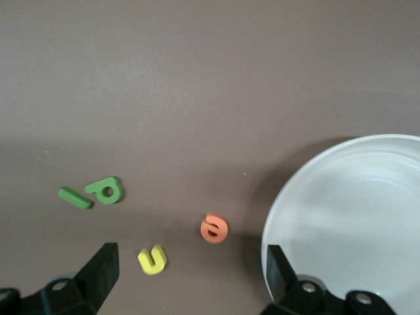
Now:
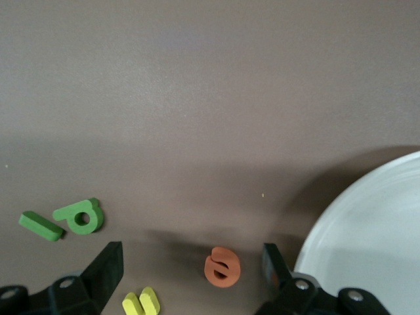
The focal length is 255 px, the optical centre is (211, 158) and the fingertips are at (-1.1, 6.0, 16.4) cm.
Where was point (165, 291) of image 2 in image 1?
[170, 247]
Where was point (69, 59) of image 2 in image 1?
[97, 69]
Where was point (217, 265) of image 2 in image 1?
[210, 226]
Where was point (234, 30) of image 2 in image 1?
[223, 49]
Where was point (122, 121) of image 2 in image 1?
[138, 118]
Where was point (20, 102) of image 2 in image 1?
[59, 103]
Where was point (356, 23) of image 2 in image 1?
[313, 46]
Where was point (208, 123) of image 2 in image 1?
[203, 119]
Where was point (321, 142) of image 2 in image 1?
[287, 134]
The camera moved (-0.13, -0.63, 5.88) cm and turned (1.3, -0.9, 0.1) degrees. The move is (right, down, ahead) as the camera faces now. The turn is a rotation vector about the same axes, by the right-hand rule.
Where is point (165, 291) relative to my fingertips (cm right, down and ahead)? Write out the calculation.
Match in image 1: (170, 247)
Lens distortion: small
Corrected for the turn = (170, 247) rotated by (-1.3, 0.9, -0.1) degrees = (174, 253)
Shift in y = 253 - 291 = -38 px
Pixels from centre = 253 - 158 = 95 px
Depth = (focal length * move down - pixels from centre * move ahead) / shift = (255 * (-0.63) - 95 * 5.88) / (-38) = (-160.65 - 558.6) / (-38) = -719.25 / (-38) = 18.9 cm
Right of the camera ~ -3.5 cm
Down from the camera ~ 10.0 cm
Offset = (right, down, depth) - fingertips = (-3.5, 10.0, 18.9) - (-1.1, 6.0, 16.4) = (-2.4, 4.0, 2.5) cm
Between the fingers? no
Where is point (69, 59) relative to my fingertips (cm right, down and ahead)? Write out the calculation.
Match in image 1: (97, 69)
Lens distortion: small
Corrected for the turn = (97, 69) rotated by (-1.3, 0.9, -0.1) degrees = (102, 76)
Shift in x = 102 - 69 = 33 px
Pixels from centre = 102 - 211 = -109 px
Depth = (focal length * move right - pixels from centre * move ahead) / shift = (255 * (-0.13) - (-109) * 5.88) / 33 = (-33.15 - (-640.92)) / 33 = 607.77 / 33 = 18.4 cm
Right of the camera ~ -10.4 cm
Down from the camera ~ -7.3 cm
Offset = (right, down, depth) - fingertips = (-10.4, -7.3, 18.4) - (-1.1, 6.0, 16.4) = (-9.3, -13.3, 2.0) cm
Between the fingers? no
